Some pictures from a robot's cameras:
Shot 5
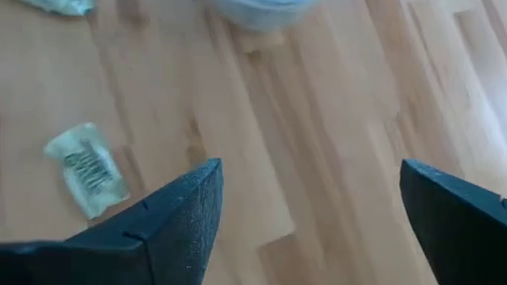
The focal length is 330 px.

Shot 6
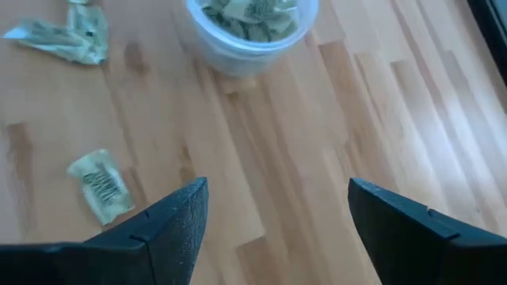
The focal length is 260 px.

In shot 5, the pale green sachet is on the left.
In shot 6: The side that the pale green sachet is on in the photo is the left.
